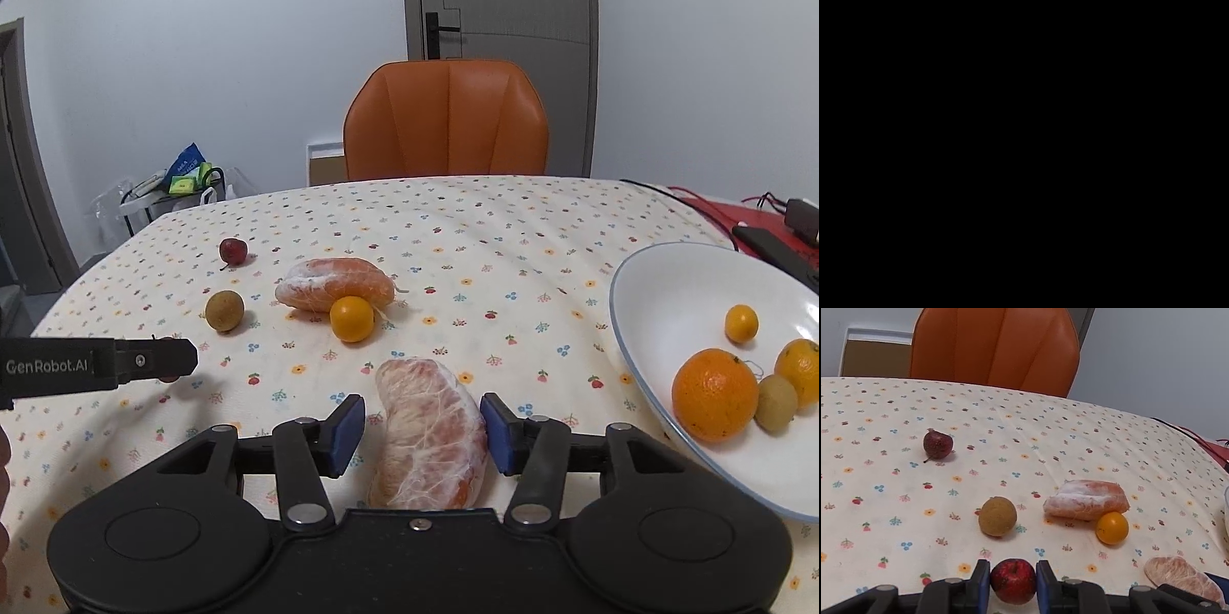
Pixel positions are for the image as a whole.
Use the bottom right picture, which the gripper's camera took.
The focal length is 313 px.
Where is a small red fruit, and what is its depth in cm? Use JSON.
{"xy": [1013, 581], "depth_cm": 13.5}
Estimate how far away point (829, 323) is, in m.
1.293
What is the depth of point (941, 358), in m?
0.799
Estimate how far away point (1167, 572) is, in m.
0.203
